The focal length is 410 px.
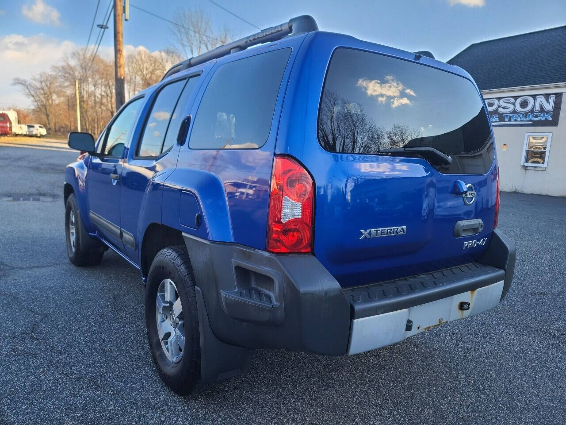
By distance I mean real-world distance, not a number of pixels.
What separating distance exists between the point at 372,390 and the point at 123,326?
1.96 meters

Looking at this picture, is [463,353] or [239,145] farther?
[463,353]

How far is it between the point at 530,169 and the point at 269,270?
1760cm

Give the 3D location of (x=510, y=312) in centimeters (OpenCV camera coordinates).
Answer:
(216, 94, 386)

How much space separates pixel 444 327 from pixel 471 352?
0.43 metres

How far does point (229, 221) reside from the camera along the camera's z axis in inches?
77.8

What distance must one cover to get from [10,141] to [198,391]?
42.7 metres

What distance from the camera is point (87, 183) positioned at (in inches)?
165

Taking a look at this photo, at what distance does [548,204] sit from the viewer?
13.0 meters

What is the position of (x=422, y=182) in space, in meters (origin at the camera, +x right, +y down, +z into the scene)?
(0.73, -0.16, 2.15)

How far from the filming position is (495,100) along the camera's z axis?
17.2 m

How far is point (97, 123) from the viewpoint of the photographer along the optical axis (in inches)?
2699

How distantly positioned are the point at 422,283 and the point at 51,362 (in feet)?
7.83

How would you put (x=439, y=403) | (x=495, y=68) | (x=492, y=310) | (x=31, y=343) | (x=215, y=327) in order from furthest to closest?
(x=495, y=68), (x=492, y=310), (x=31, y=343), (x=439, y=403), (x=215, y=327)

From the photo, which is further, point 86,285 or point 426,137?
point 86,285

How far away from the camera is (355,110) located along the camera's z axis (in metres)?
2.02

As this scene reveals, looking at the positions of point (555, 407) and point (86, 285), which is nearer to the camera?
point (555, 407)

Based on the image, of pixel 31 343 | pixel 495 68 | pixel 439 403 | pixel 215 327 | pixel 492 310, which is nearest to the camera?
pixel 215 327

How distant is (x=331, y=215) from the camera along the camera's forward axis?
185 centimetres

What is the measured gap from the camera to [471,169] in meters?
2.47

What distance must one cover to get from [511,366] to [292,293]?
2.08 meters

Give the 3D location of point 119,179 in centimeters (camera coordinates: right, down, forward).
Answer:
(-134, -27, 334)

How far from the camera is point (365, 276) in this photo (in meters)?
2.08
